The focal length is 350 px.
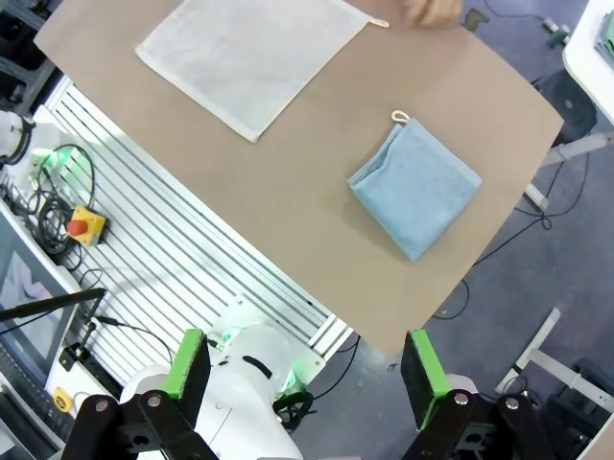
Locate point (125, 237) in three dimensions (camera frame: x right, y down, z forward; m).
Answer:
(-0.435, 0.000, 0.747)

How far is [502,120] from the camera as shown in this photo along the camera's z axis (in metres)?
0.558

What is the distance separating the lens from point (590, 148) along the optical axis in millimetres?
801

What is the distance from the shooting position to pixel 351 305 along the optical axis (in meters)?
0.579

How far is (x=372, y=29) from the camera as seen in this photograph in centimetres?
56.9

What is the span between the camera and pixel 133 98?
60.0 cm

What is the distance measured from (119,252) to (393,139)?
657 millimetres

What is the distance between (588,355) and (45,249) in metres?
2.415

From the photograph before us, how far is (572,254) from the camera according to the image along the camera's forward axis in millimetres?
1389

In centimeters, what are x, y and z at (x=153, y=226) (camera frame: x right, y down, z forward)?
(-35.3, -2.4, 74.1)

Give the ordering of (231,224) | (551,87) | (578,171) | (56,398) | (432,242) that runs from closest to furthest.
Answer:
(432,242) → (231,224) → (56,398) → (551,87) → (578,171)

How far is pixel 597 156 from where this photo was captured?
4.464 feet

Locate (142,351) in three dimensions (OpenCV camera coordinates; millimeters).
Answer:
(-404, 277, 748)

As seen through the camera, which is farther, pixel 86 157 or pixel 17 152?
pixel 86 157

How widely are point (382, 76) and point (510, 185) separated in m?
0.308

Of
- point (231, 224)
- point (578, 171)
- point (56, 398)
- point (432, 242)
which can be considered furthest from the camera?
point (578, 171)

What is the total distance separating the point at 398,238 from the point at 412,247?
0.092 ft

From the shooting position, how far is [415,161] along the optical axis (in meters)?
0.552

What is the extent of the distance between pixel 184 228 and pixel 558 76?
137.9 cm

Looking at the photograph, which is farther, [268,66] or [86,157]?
[86,157]

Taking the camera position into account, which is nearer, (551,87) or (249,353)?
(249,353)

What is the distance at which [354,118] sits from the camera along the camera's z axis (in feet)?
1.882

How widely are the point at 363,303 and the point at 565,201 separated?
1.460 meters
